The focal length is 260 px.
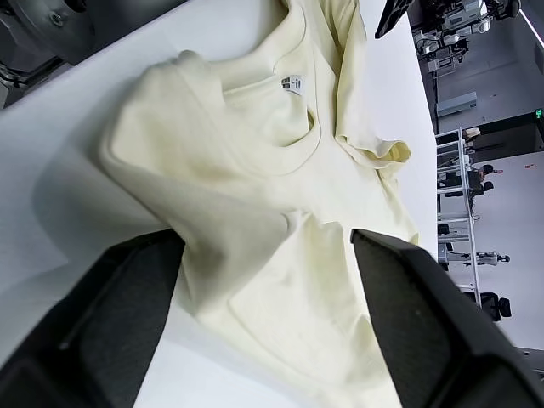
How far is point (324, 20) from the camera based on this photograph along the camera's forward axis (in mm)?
239

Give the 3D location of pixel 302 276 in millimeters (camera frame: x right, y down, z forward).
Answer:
(20, 37, 166)

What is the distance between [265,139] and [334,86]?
0.14 m

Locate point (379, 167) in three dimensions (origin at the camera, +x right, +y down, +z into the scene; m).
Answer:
(0.128, -0.061, 0.306)

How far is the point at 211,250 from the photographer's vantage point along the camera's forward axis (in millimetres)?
87

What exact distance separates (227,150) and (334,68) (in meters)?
0.19

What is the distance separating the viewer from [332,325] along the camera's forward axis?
0.613 ft

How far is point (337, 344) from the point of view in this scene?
0.620ft

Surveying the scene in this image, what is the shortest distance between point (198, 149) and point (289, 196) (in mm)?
79

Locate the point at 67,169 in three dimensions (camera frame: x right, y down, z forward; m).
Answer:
(-0.060, -0.015, 0.076)

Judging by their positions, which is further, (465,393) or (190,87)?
(190,87)

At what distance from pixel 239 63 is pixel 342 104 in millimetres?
129

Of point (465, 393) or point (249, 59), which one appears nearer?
point (465, 393)

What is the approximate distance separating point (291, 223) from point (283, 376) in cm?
9.6

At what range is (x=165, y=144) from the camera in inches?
3.39

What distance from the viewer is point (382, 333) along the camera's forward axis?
0.267 ft

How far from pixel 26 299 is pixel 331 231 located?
0.16 m

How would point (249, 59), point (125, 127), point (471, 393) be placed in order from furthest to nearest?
point (249, 59), point (125, 127), point (471, 393)

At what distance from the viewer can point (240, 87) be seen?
13.1 centimetres

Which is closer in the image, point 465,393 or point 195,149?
point 465,393

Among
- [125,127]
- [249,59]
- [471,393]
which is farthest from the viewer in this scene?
[249,59]

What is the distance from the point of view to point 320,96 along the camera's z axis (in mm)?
215

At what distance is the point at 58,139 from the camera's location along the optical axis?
75mm
